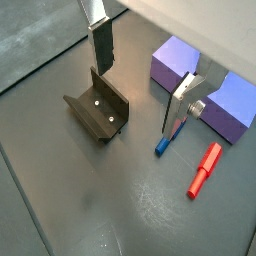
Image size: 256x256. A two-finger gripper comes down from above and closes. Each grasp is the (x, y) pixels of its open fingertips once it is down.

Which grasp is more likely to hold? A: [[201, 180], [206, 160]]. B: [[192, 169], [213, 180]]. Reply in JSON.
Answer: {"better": "B", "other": "too_narrow"}

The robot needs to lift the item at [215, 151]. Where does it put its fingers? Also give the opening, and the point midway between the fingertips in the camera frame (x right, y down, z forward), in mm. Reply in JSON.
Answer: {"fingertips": [[193, 161], [214, 182]], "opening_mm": 45, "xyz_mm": [151, 64, 300]}

